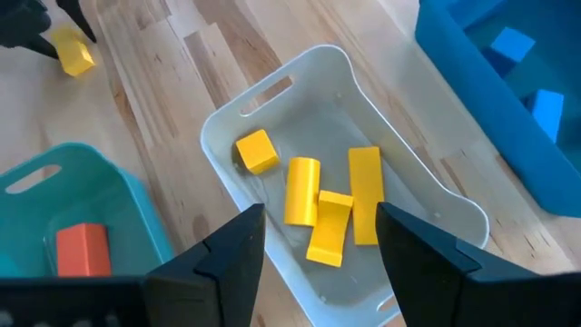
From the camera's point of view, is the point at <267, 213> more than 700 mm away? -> No.
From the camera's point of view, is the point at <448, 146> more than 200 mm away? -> Yes.
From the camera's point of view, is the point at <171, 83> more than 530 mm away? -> No.
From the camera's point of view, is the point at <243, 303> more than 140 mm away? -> No.
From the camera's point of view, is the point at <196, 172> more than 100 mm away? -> Yes.
